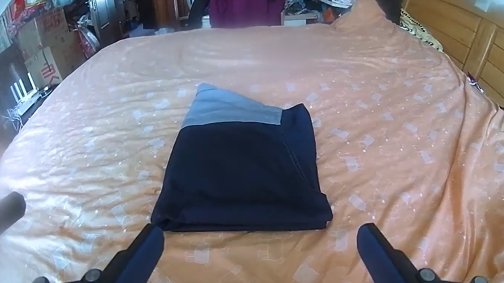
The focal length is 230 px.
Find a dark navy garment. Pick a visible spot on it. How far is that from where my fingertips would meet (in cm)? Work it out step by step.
Where the fingertips would meet: at (260, 228), depth ≈ 12.9 cm
Dark navy garment: at (242, 169), depth ≈ 34.8 cm
Forward = object depth - fingertip depth = 34.8 - 12.9 = 21.9 cm
Right of the fingertips ≈ -2.7 cm
Down from the fingertips ≈ -3.2 cm
Distance = √(forward² + right² + down²) = √(21.9² + (-2.7)² + (-3.2)²) = 22.3 cm
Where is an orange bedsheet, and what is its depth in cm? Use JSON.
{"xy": [418, 155], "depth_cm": 40.0}
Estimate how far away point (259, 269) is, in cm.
26.9
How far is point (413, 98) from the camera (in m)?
0.522
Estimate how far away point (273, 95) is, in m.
0.553
